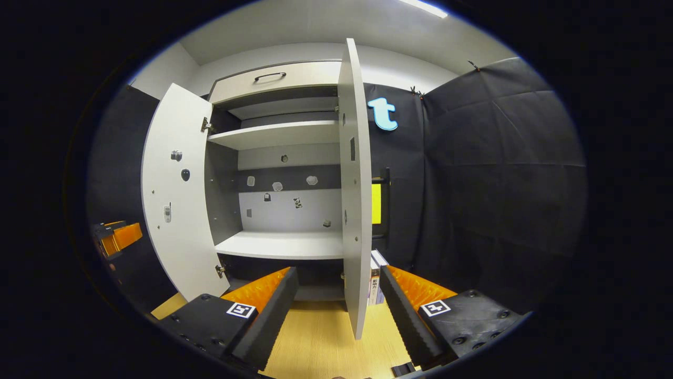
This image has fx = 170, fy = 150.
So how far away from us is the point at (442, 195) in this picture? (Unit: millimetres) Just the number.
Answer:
887
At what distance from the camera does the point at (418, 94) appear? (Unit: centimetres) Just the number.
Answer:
96.4
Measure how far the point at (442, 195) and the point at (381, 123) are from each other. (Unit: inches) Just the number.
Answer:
24.8
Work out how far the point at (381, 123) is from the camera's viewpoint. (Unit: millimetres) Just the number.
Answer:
946
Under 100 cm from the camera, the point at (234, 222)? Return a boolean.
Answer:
true
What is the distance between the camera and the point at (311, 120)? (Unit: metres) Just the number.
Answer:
0.701
